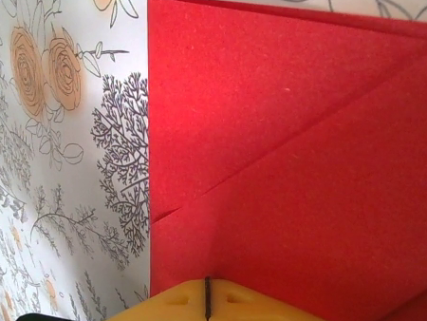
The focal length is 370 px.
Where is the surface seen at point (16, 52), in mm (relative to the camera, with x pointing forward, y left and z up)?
(164, 89, 49)

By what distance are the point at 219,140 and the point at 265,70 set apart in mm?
19

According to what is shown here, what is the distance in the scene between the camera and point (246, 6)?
0.067m

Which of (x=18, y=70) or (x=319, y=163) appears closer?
(x=319, y=163)

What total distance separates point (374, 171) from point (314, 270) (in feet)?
0.076

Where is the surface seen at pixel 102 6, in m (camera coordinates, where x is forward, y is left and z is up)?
(0.102, 0.031, 0.043)

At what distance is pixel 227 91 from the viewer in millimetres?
73

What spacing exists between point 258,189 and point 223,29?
0.104 feet

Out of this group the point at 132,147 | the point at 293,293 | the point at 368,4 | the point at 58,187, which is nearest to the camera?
the point at 368,4

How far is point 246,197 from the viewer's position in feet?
0.250

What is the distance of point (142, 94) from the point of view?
3.89 inches

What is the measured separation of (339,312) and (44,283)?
208 mm

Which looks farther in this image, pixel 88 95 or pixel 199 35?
pixel 88 95

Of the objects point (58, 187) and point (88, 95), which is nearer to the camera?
point (88, 95)

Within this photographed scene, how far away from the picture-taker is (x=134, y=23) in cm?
9.4

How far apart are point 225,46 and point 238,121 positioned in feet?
0.048

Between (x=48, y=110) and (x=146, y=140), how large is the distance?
71 mm

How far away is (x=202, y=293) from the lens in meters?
0.081

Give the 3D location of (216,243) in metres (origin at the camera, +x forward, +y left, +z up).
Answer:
(0.086, -0.001, -0.019)

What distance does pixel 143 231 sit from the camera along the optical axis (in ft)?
0.380

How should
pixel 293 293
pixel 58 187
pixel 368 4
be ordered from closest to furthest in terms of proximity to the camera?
pixel 368 4
pixel 293 293
pixel 58 187

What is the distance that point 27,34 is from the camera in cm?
14.9

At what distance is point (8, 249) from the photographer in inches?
11.17
